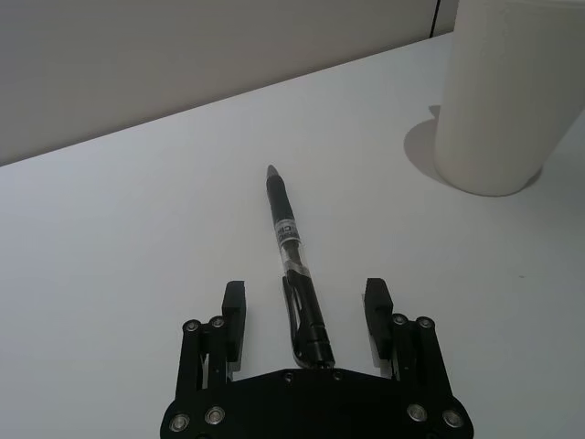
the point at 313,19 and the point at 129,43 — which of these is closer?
the point at 129,43

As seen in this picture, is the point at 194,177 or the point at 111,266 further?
the point at 194,177

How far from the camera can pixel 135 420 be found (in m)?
0.133

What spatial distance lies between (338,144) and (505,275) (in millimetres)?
130

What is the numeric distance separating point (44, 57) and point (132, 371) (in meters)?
0.222

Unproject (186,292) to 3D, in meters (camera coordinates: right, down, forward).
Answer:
(-0.050, 0.034, 0.171)

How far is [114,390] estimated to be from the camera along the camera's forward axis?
140 mm

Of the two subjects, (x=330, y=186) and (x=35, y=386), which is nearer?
(x=35, y=386)

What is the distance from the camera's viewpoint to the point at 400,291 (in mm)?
168

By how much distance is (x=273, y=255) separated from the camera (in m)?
0.187

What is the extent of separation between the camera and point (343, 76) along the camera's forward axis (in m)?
0.314

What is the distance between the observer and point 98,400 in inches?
5.44

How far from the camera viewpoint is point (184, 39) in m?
0.281

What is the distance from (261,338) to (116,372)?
62 millimetres

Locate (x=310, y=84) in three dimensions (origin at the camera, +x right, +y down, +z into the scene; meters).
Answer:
(0.016, -0.117, 0.306)

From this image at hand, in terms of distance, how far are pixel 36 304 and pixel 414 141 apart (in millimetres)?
240

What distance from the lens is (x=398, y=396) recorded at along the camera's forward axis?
0.107 m
